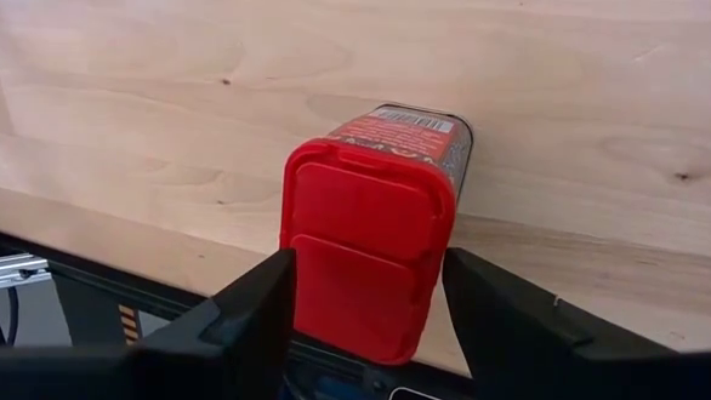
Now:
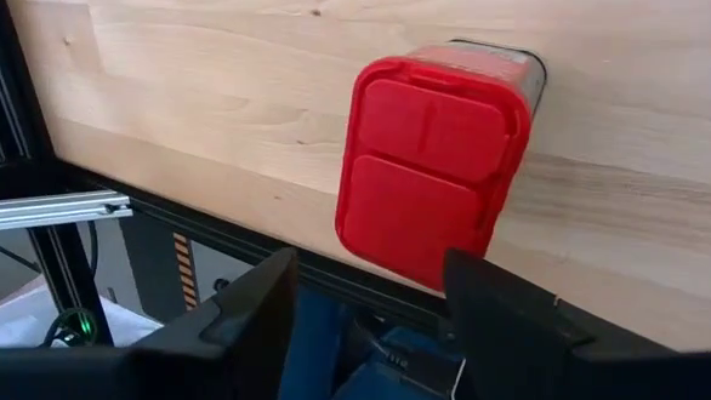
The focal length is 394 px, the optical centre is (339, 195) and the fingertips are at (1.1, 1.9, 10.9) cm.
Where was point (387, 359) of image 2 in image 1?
out of view
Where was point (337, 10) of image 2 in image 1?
[246, 80]
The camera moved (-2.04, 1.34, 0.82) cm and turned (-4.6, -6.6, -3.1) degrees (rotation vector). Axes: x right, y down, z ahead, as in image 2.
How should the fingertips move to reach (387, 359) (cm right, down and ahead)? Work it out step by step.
In image 1: out of view, so can't triangulate
Estimated depth ≈ 22.0 cm
Right of the camera = (x - centre x) · depth / focal length = (387 - 339) · 22.0 / 394 = 2.7 cm
Down from the camera = (y - centre y) · depth / focal length = (359 - 195) · 22.0 / 394 = 9.2 cm
From the fingertips = (right, down, depth) - fingertips = (2.7, 9.2, 22.0) - (1.1, 1.9, 10.9) = (1.6, 7.3, 11.1) cm
Between the fingers? no
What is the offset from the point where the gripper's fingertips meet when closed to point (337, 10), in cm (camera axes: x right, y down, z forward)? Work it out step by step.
In image 1: (246, 80)
Lens distortion: small
Without the rotation = (246, 80) rotated by (4.6, 6.6, 3.1) degrees = (298, 44)
Parallax in x = 298 - 337 = -39 px
Pixels from centre = 298 - 339 = -41 px
Depth = (focal length · move right - pixels from centre · move ahead) / parallax = (394 · (-2.04) - (-41) · 0.82) / (-39) = (-803.76 - (-33.62)) / (-39) = -770.14 / (-39) = 19.7 cm
Right of the camera ≈ -0.1 cm
Down from the camera ≈ -9.4 cm
From the fingertips = (right, down, depth) - fingertips = (-0.1, -9.4, 19.7) - (1.1, 1.9, 10.9) = (-1.2, -11.3, 8.8) cm
Between the fingers? no
